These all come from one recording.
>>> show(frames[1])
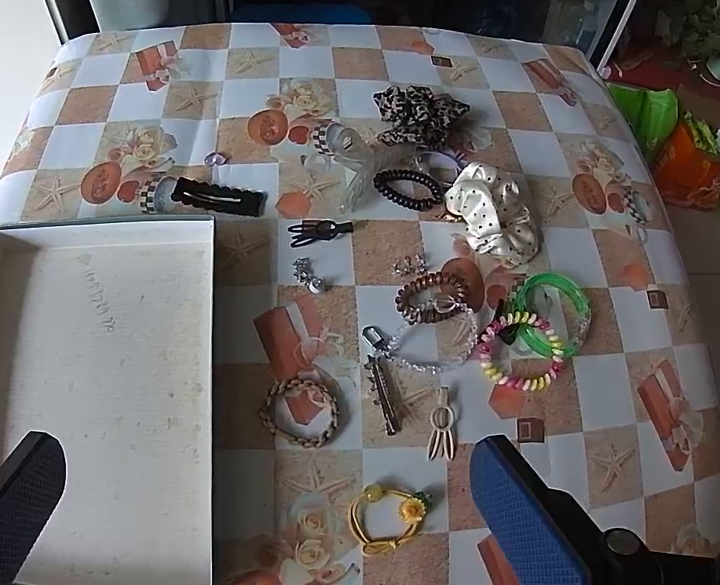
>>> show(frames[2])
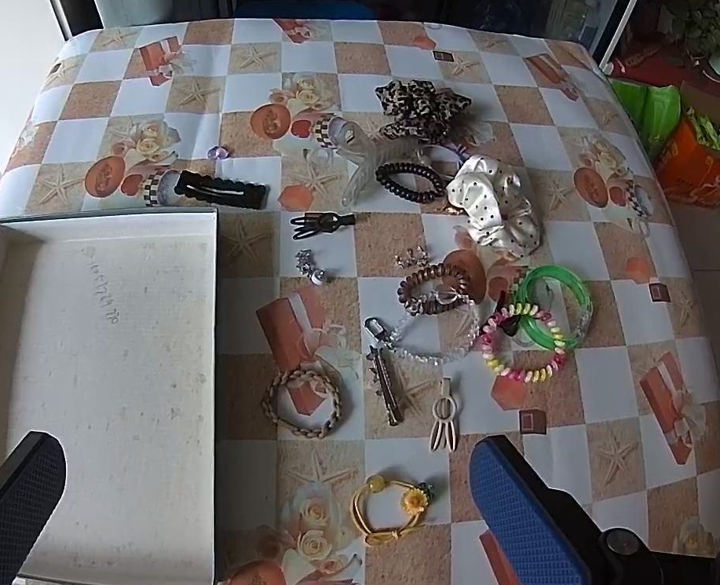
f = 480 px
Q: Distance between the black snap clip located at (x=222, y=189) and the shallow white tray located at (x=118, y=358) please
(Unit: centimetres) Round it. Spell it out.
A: Eighteen centimetres
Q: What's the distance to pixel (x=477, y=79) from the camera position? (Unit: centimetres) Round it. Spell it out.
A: Fifty-four centimetres
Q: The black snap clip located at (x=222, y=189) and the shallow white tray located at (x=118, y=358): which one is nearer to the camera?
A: The shallow white tray
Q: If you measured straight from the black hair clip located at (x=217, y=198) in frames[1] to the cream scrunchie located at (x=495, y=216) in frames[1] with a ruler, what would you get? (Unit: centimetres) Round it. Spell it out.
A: Twenty-four centimetres
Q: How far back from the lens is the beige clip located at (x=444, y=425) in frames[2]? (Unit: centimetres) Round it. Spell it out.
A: Thirty-five centimetres
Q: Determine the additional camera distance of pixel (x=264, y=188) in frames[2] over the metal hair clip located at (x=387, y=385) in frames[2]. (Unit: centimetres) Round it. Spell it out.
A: Seven centimetres
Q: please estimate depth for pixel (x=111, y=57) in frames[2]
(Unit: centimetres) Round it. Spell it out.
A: Fifty centimetres
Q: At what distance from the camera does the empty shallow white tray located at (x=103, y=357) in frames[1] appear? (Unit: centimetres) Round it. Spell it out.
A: Thirty-three centimetres
